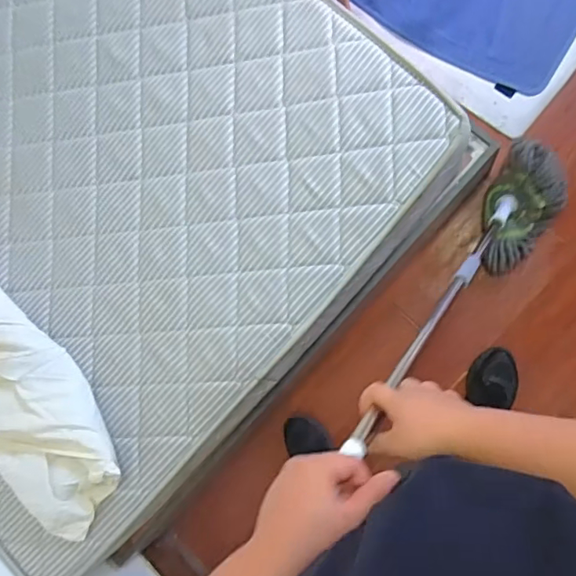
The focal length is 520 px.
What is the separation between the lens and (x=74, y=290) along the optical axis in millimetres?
1123

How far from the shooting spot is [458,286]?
2.802ft

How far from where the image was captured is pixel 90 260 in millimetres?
1121

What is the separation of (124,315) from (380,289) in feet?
2.147

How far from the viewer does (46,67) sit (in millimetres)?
1161

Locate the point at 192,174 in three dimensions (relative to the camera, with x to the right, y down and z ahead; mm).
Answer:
(-189, -228, 1061)

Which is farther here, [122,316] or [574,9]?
[574,9]

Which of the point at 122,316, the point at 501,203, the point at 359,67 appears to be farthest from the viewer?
the point at 501,203

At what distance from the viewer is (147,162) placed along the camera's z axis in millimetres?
1090

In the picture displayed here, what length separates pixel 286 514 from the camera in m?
0.446

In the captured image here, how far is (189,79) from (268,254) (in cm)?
40.6

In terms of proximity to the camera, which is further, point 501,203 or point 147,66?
point 501,203

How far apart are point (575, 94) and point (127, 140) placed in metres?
1.092

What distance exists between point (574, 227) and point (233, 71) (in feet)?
2.911

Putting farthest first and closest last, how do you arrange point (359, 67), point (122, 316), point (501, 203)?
point (501, 203), point (122, 316), point (359, 67)

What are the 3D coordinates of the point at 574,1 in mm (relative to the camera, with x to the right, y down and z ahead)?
(727, -727, 1261)

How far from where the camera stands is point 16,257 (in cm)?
116.2

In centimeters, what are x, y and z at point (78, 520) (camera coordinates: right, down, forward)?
(-40.0, 44.7, 103.7)

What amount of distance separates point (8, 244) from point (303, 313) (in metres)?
0.667

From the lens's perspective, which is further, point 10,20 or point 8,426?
point 10,20

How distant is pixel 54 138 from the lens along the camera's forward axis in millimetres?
1160

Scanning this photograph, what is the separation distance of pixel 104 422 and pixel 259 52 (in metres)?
0.787

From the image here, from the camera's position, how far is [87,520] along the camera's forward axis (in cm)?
104.6
